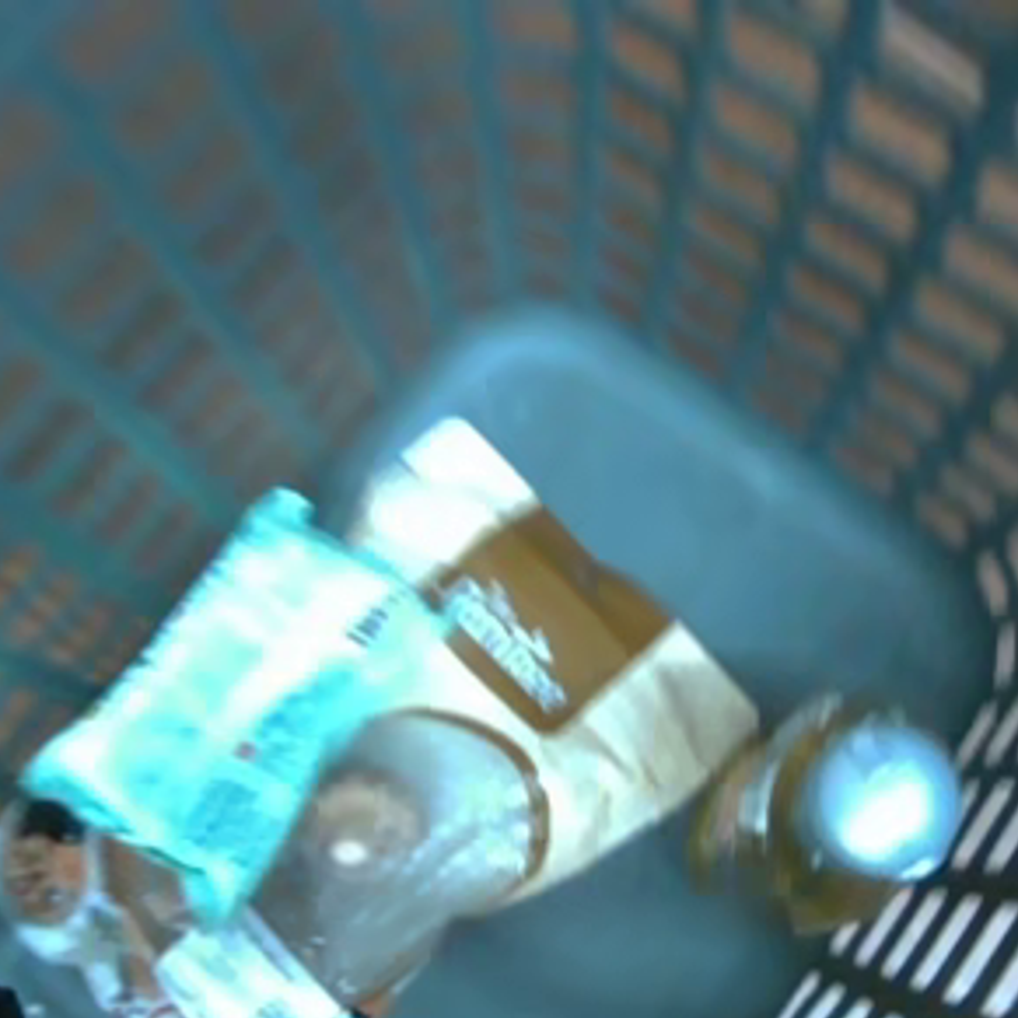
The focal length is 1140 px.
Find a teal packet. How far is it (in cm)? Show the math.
Position in the image: (274, 666)
Edges: (129, 841), (363, 554)
Apparent size = sqrt((363 - 129)^2 + (841 - 554)^2) = 370 px
Physical size: about 11.4 cm
Depth = focal length * physical size / apparent size = 1140 * 11.4 / 370 = 35.1 cm
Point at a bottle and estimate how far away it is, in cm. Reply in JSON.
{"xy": [834, 802], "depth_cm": 22.8}
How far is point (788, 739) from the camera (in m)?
0.254
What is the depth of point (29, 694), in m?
0.332
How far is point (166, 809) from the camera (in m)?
0.335
